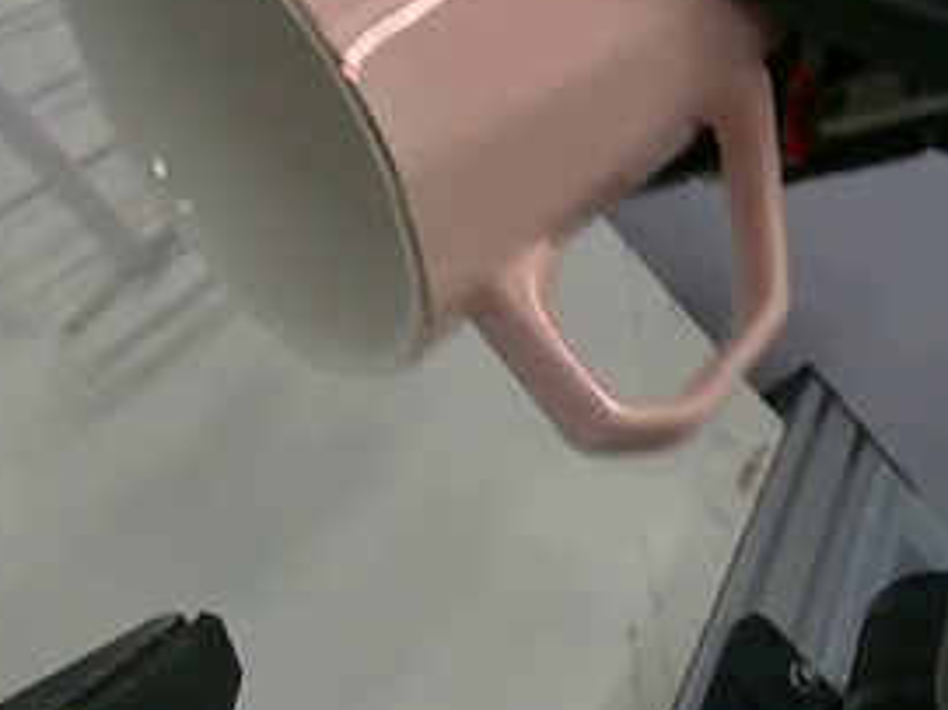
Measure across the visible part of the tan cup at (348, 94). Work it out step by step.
Real span ≈ 10.5 cm
Endpoints: (110, 116), (762, 58)
Span in pixels = √((762 - 110)² + (116 - 58)²) = 655 px
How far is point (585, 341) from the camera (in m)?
0.631
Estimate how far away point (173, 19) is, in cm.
19.4
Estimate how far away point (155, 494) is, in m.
0.424
